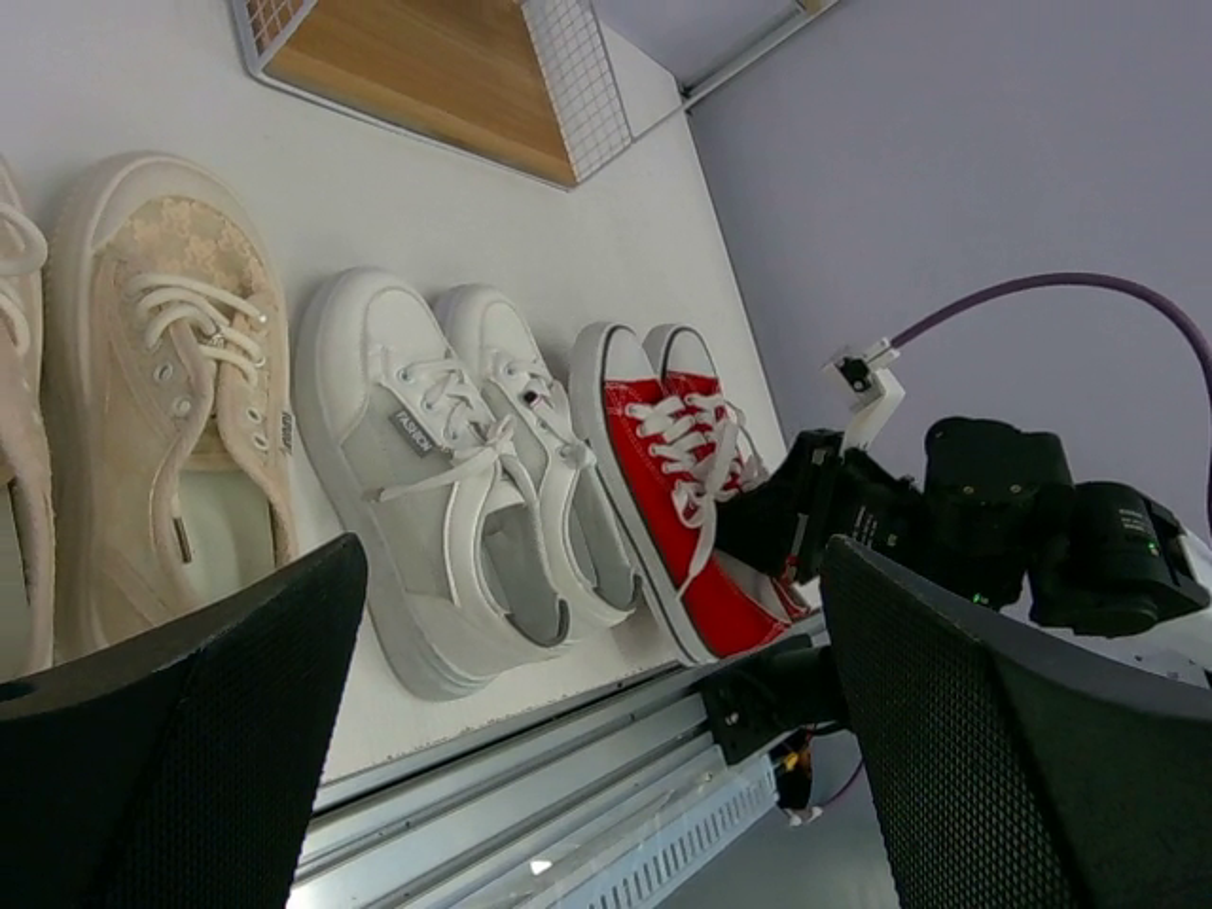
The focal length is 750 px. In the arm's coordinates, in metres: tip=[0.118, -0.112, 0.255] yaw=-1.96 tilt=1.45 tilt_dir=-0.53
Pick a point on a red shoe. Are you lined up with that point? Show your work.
Red shoe: pixel (641, 434)
Spot straight below the gripper: (130, 707)
Offset right in the image: about 0.237 m
Offset up in the image: about 0.202 m
Image right, in the arm's axes = (cos(yaw), sin(yaw)) = (cos(-1.96), sin(-1.96)) = (-0.379, -0.925)
Image up, in the arm's axes = (-sin(yaw), cos(yaw)) = (0.925, -0.379)
Move = offset right * image right + offset up * image up = 0.237 * (-0.379, -0.925) + 0.202 * (0.925, -0.379) = (0.097, -0.296) m
Goal = tip + move = (0.118, -0.112) + (0.097, -0.296) = (0.215, -0.408) m
Length of the move = sqrt(0.097^2 + (-0.296)^2) = 0.311 m
Lined up (within 0.02 m)? 0.311 >= 0.02, so no
